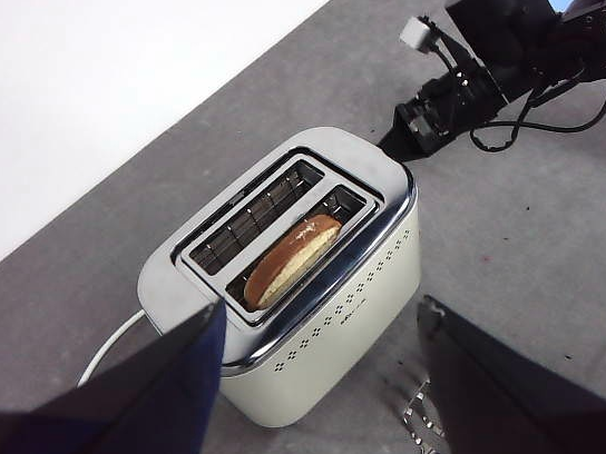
Q: Now determine: the toaster at (326, 300) or point (384, 296), which is farther from the camera?
A) point (384, 296)
B) the toaster at (326, 300)
A: A
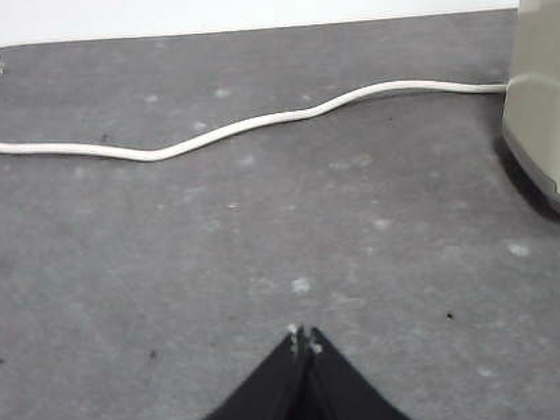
Q: Now determine: point (159, 72) or point (417, 163), which is farther from the camera?
A) point (159, 72)
B) point (417, 163)
A: A
